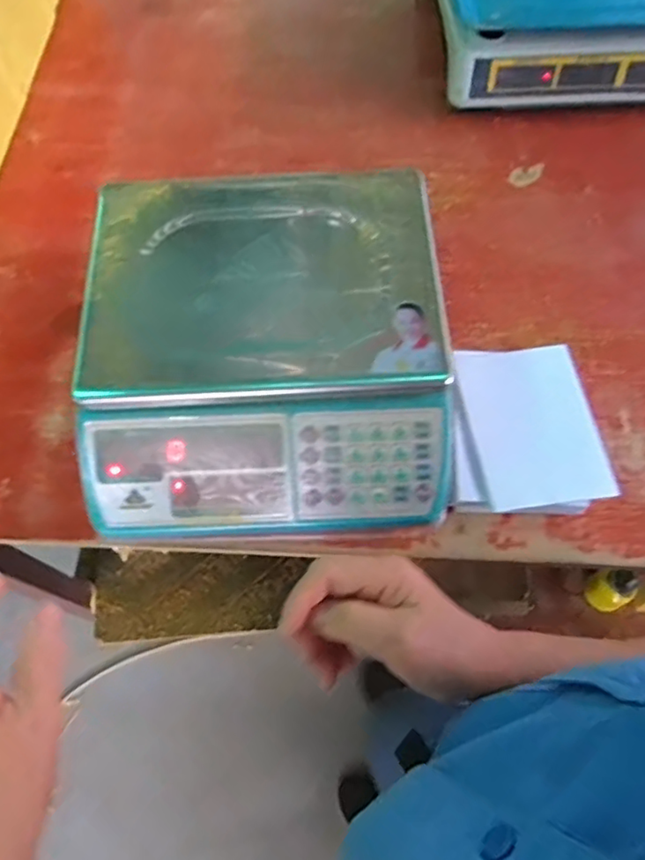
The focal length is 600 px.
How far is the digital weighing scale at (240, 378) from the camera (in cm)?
52.7
